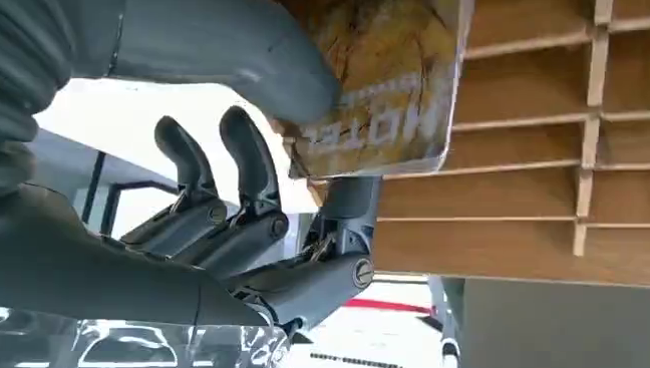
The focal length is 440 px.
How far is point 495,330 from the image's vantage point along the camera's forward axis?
1.099 ft

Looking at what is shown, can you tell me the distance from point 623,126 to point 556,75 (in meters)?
0.03

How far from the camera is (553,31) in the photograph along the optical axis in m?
0.11

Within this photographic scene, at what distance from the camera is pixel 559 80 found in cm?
12.9

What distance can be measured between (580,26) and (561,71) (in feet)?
0.09

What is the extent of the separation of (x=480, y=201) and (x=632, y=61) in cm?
7.5

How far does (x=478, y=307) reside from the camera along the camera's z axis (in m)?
0.35

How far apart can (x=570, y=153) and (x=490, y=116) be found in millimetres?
34

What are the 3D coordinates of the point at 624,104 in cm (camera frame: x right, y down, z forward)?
(8.4, -2.2, 11.8)

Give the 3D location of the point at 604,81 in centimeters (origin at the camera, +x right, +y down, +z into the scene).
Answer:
(8.0, -2.9, 12.2)

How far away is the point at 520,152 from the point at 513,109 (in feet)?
0.08

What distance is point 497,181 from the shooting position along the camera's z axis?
6.96 inches

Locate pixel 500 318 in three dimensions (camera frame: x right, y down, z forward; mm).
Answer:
(137, 105, 337)

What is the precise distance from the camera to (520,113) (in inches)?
5.16

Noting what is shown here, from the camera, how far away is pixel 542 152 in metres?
0.15

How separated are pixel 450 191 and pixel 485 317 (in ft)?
0.66

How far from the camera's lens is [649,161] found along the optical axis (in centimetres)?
13.0

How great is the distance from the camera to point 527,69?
0.14 m
